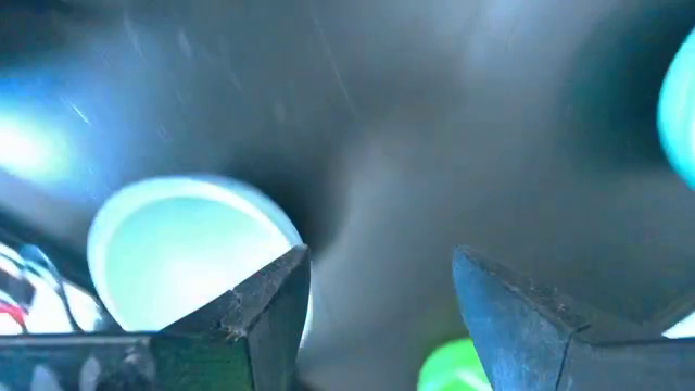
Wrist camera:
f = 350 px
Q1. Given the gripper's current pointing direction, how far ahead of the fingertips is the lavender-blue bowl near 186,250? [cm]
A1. About 16.7 cm

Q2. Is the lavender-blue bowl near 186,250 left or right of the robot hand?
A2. Left

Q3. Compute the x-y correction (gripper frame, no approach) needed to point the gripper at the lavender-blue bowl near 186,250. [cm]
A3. Left 15.0 cm; down 8.7 cm

